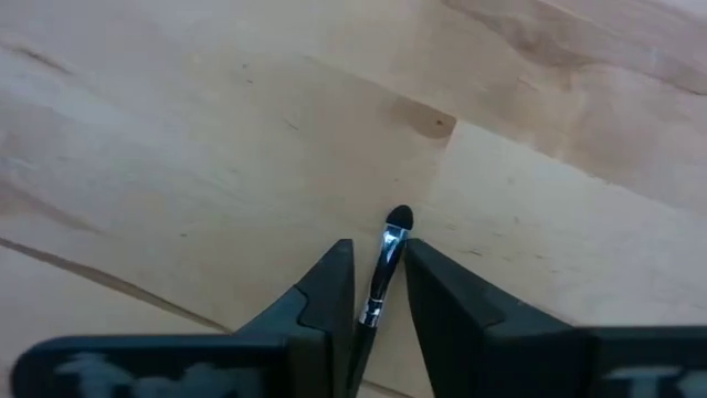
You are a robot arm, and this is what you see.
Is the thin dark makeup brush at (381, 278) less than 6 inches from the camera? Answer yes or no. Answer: yes
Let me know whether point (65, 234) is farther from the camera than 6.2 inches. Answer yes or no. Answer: no
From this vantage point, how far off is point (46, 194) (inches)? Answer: 3.9 inches
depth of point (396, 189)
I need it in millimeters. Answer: 102 millimeters
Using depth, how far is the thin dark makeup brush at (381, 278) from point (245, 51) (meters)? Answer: 0.074 meters
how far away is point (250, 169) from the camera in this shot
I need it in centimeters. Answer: 10.1 centimeters
